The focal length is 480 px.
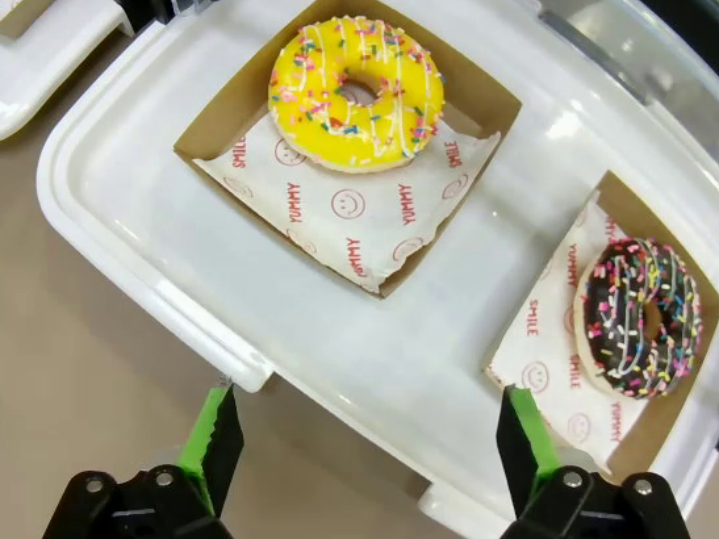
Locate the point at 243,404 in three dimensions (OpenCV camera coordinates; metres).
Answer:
(-0.060, 0.071, 0.239)

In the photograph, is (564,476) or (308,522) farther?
(308,522)

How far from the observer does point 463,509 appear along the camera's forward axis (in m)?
0.223

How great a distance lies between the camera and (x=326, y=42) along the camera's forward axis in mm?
235

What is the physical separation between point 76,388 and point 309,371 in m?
0.132

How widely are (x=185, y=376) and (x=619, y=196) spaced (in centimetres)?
26.9

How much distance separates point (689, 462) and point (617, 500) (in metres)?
0.248

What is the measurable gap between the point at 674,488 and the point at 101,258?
37.4 centimetres

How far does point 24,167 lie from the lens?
0.785 ft

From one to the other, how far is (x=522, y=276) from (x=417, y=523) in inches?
6.01

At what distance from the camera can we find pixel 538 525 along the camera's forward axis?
0.252 feet

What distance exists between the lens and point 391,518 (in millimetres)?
240

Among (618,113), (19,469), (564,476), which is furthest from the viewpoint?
(618,113)

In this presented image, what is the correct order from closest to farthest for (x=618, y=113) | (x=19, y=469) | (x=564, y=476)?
1. (x=564, y=476)
2. (x=19, y=469)
3. (x=618, y=113)

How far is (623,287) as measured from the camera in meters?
0.231

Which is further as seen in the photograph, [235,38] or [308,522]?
[235,38]

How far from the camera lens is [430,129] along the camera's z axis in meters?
0.241

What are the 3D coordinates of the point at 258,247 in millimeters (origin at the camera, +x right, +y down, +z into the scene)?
(-53, -11, 246)

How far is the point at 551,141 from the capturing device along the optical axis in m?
0.280

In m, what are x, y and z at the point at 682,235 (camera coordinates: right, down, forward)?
(0.230, -0.023, 0.284)

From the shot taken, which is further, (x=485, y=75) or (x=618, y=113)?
(x=618, y=113)

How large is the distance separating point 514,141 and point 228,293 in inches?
7.51

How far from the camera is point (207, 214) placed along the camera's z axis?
244 millimetres
